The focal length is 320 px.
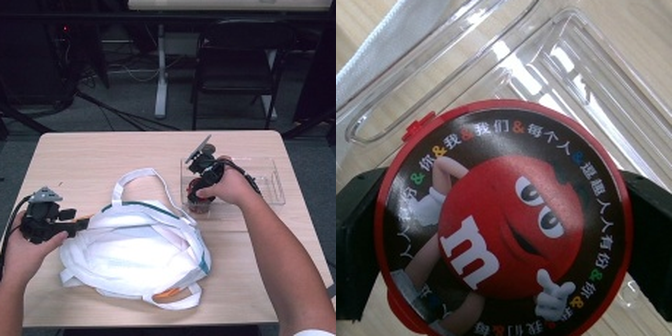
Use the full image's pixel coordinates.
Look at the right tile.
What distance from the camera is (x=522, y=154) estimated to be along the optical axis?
0.222 ft

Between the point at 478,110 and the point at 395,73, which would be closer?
the point at 478,110

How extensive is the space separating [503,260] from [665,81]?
147mm

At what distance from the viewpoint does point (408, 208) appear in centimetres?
6.5

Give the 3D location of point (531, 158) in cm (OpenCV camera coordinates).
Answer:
(0.5, -0.2, 6.8)

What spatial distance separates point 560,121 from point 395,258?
4.6 centimetres

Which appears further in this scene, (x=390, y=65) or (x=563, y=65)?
(x=563, y=65)

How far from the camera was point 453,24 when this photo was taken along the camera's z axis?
0.524 feet

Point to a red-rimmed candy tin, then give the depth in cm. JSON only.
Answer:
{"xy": [506, 224], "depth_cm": 6.6}

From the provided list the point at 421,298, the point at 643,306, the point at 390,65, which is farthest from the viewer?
the point at 643,306

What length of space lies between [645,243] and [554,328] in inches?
1.12

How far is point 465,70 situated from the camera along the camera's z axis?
0.159 m

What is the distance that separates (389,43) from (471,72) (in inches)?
1.70

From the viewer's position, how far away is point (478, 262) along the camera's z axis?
6.6 cm

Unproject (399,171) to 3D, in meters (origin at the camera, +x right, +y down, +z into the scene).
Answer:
(-0.022, 0.001, 0.066)

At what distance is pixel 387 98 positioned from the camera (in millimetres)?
153

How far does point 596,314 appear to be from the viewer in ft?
0.229

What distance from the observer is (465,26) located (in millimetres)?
160
